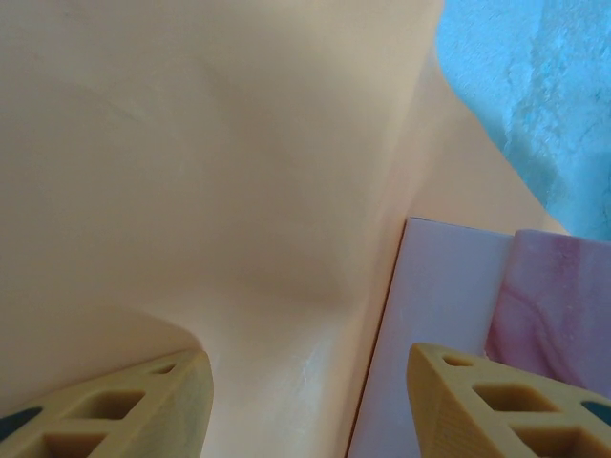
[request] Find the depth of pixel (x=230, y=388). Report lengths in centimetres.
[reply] 10.0 centimetres
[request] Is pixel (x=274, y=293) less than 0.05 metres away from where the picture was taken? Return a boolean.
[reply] false
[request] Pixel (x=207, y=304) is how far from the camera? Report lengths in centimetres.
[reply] 9.1 centimetres
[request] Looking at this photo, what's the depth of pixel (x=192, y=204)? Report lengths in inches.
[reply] 3.3 inches
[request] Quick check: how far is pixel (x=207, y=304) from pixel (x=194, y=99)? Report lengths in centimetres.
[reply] 4.8 centimetres
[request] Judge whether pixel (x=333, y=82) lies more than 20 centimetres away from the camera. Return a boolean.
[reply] false
